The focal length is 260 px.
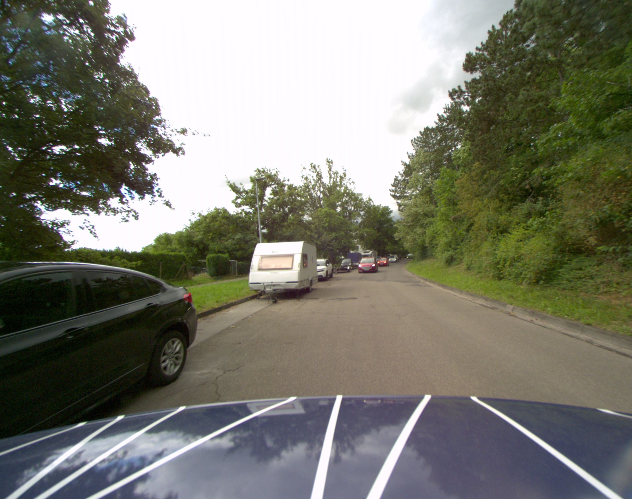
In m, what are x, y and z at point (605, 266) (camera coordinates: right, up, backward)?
(6.99, -0.40, -5.64)

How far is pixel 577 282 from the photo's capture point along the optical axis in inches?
238

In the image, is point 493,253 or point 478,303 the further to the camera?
point 493,253

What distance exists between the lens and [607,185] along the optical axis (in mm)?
4539

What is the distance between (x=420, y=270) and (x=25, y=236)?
23170mm

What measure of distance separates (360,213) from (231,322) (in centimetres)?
4663

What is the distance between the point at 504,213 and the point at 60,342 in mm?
15608

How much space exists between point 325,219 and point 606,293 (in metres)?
35.3

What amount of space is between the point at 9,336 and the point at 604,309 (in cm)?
942

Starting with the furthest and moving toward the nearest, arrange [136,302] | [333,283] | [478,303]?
1. [333,283]
2. [478,303]
3. [136,302]

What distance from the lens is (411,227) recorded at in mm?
35689

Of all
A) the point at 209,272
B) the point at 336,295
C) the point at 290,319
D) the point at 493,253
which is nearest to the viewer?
the point at 290,319

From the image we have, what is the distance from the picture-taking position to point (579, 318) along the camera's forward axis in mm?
4932

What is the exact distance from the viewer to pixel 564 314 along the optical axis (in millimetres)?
5340

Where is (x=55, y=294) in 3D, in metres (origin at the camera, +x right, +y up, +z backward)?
(-2.37, -0.43, -2.63)

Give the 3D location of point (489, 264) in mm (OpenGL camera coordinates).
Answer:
(6904, -568, -9690)

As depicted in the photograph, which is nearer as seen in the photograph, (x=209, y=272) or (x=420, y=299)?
(x=420, y=299)

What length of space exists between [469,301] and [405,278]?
479 inches

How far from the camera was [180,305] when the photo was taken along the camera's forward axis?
4155mm

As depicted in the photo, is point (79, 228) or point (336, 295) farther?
point (336, 295)

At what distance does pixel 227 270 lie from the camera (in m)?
28.8

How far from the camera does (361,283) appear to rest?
59.6ft

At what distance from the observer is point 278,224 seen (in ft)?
61.0
